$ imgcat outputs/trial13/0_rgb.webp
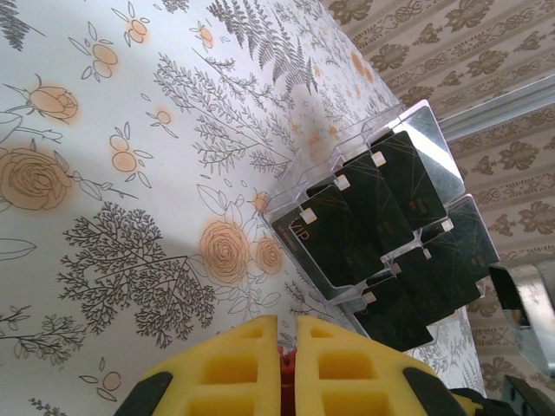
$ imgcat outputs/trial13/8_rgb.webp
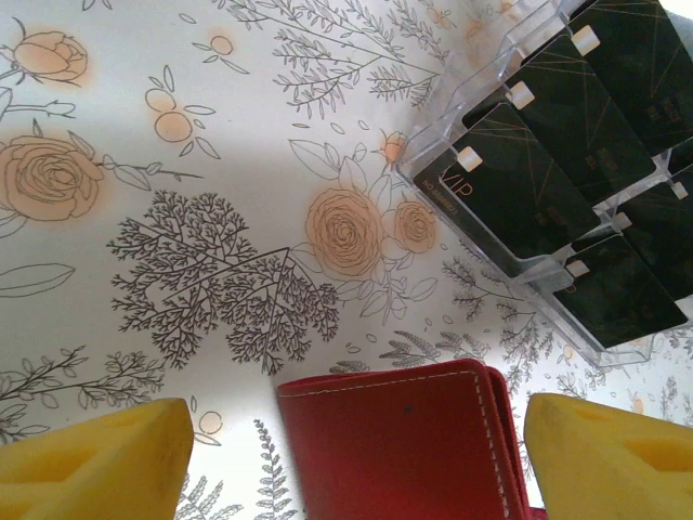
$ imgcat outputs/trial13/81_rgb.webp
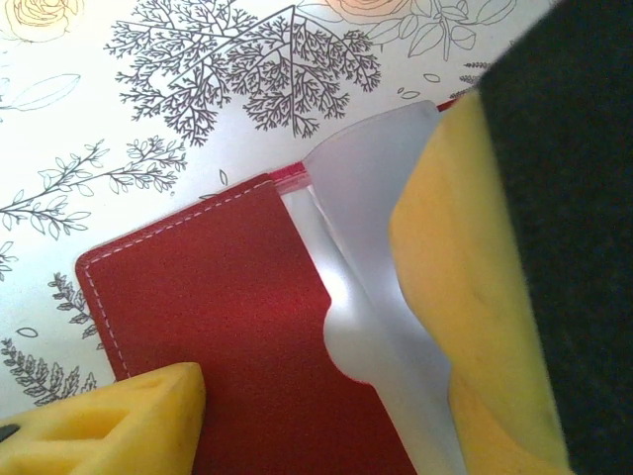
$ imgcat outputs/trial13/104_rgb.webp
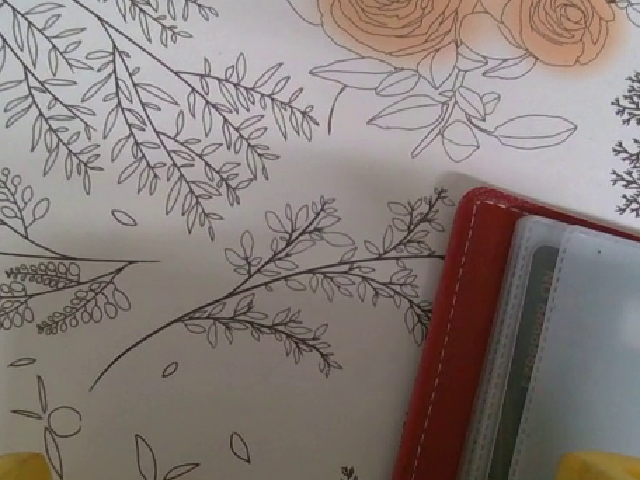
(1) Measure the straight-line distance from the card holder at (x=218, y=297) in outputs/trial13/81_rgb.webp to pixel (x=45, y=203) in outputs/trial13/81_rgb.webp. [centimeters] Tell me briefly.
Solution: Around 5.6 cm.
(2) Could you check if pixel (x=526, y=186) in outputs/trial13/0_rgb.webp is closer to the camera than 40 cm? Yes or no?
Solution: no
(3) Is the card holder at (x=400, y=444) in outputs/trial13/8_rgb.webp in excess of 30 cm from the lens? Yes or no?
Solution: no
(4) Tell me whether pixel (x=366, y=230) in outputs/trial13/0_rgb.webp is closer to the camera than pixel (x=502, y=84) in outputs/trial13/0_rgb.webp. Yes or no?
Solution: yes
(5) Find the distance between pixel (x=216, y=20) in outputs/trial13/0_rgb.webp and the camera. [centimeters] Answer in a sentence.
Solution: Its depth is about 26.9 cm.
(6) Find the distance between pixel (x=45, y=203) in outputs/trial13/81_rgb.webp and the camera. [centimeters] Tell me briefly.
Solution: Close to 10.8 cm.
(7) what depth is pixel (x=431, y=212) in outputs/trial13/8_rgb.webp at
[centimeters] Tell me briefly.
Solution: About 21.5 cm.
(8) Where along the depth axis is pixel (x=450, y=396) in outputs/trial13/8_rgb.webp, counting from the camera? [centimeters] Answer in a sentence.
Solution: I'd estimate 10.9 cm.
